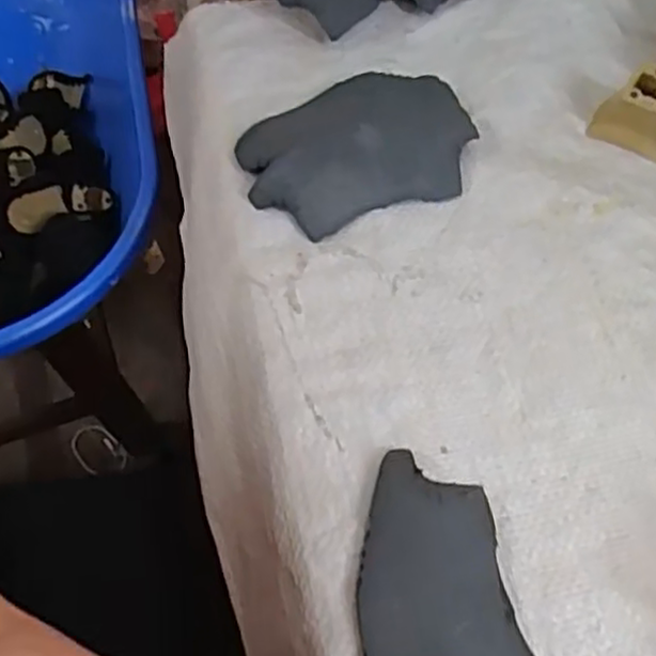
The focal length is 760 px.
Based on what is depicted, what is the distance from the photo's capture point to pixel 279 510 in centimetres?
32.0

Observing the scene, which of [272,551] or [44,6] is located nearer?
[272,551]

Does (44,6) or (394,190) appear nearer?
(394,190)

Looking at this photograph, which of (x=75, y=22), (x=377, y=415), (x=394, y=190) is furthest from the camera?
(x=75, y=22)

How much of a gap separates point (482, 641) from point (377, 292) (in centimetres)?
15.2

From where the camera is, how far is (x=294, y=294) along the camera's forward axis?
357 mm

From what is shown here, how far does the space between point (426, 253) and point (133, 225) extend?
0.694ft

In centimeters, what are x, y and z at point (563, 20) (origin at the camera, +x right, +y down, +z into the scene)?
(15.0, -19.6, 45.6)

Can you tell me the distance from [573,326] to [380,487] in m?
0.123

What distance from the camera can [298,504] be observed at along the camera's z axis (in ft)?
1.028

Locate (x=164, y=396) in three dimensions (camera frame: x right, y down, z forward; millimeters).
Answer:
(-241, 97, 1150)

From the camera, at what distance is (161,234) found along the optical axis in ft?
3.807

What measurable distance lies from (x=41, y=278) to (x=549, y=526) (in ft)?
1.294

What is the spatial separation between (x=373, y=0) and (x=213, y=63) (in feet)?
0.350

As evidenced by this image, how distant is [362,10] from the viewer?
0.444 metres

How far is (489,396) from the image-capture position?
33.8cm

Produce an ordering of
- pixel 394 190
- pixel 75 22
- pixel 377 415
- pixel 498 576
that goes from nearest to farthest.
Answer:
pixel 498 576, pixel 377 415, pixel 394 190, pixel 75 22

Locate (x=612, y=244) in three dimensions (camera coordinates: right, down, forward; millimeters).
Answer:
(147, -44, 381)

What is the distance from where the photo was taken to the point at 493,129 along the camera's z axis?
419 millimetres

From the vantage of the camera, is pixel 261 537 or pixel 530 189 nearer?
pixel 261 537

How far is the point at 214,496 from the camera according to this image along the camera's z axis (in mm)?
369

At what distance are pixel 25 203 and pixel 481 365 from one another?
1.140ft

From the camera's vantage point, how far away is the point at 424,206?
386 mm
